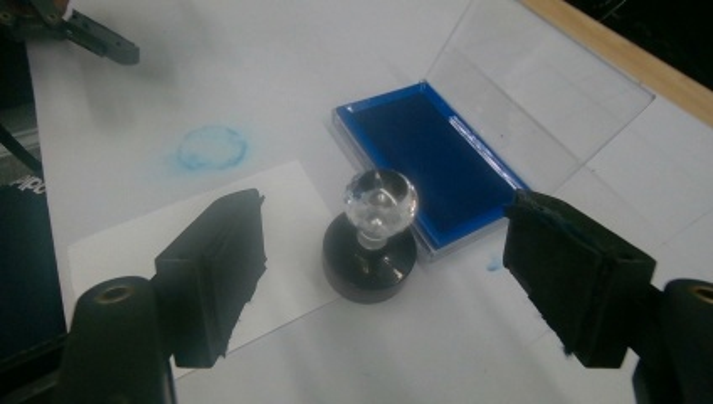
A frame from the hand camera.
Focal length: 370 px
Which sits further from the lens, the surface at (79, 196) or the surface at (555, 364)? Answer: surface at (79, 196)
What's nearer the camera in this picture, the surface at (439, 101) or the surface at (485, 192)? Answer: surface at (485, 192)
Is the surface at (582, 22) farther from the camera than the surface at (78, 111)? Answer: Yes
